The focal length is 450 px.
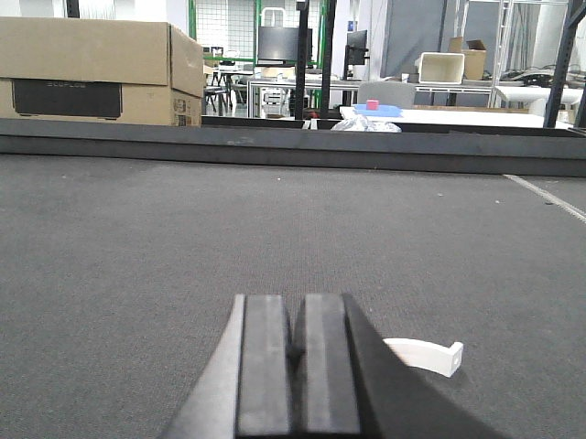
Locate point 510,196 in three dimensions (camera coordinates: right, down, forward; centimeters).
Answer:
(38.8, -1.6, 82.7)

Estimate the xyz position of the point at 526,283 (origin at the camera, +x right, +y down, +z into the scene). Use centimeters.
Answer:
(25.7, 8.8, 51.0)

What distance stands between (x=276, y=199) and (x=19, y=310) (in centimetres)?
42.6

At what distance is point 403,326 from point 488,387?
92mm

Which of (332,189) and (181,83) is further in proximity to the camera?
(181,83)

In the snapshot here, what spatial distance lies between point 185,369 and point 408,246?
35.1cm

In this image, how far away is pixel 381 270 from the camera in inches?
20.96

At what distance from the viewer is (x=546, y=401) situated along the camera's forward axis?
1.086ft

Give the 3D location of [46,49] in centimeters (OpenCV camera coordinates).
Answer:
(-52.4, -32.7, 96.0)

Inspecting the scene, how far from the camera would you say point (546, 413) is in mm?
319

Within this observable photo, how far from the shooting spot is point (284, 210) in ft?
2.350

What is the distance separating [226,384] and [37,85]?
42.82 inches

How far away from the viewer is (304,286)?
0.488 meters

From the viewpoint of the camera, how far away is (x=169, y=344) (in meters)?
0.380

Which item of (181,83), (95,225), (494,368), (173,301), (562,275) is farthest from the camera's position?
(181,83)

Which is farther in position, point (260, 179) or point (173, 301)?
point (260, 179)

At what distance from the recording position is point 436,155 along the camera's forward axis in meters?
0.966

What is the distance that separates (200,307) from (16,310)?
168 mm

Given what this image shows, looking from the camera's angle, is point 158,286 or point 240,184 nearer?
point 158,286

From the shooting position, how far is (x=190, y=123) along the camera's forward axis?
1112 mm

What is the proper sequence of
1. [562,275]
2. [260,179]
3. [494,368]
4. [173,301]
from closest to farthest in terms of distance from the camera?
[494,368], [173,301], [562,275], [260,179]

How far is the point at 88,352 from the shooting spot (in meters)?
0.366

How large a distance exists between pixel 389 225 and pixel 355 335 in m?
0.591
